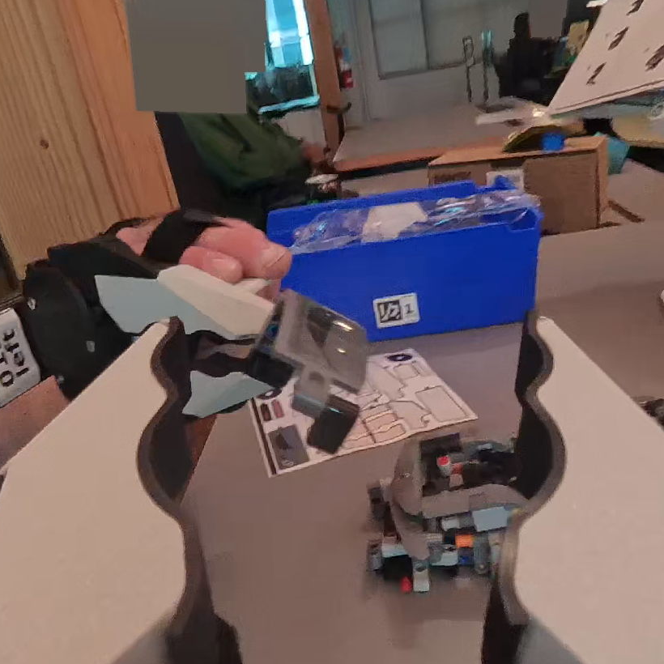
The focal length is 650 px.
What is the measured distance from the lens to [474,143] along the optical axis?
6.332ft

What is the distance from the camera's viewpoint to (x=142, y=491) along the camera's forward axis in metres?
0.09

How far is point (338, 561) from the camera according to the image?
363 millimetres

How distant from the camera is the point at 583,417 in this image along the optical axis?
3.86 inches

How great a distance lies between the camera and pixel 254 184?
215.9 cm
